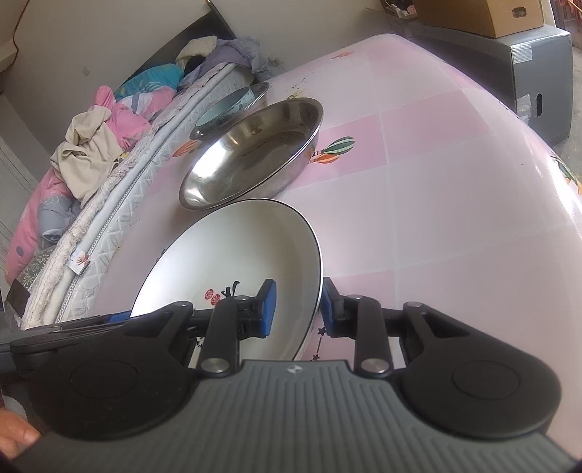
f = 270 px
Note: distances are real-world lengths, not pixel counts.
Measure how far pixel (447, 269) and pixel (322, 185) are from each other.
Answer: 5.6 inches
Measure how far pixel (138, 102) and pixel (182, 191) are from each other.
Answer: 46.7 inches
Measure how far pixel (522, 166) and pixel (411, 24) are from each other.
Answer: 39.7 inches
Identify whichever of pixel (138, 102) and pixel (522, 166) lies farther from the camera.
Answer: Pixel (138, 102)
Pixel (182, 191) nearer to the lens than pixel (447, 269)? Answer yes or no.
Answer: No
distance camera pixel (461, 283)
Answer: 5.1 inches
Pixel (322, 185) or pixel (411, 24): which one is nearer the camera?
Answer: Pixel (322, 185)
